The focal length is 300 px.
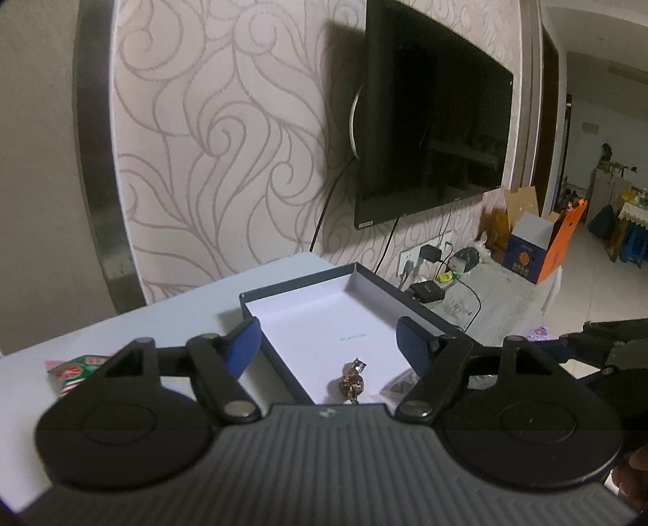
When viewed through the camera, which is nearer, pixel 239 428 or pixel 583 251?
pixel 239 428

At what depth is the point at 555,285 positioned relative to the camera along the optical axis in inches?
49.86

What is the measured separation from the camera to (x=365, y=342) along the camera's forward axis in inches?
12.70

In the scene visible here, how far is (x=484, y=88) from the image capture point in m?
0.82

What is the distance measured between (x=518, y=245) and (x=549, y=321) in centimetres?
96.4

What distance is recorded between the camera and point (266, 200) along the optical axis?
0.58m

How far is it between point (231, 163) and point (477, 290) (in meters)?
0.99

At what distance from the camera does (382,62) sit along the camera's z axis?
0.52m

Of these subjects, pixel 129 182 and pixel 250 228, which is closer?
pixel 129 182

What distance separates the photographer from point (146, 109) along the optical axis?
36.8cm

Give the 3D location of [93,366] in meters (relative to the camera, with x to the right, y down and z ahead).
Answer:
(-0.192, 0.097, 0.175)

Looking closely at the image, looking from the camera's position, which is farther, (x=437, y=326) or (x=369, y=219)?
(x=369, y=219)

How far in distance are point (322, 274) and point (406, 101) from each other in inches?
18.02

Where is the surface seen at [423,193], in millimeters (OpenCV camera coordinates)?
(259, -147, 776)

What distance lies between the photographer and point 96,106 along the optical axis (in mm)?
273

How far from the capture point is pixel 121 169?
1.238 ft

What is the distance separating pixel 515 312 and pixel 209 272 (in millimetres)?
1015

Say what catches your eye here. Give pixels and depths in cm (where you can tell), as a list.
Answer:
- brown-gold wrapped candy [351,382]: 25.0 cm
- open dark-rimmed box [301,282]: 37.5 cm
- green-and-red snack packet [77,368]
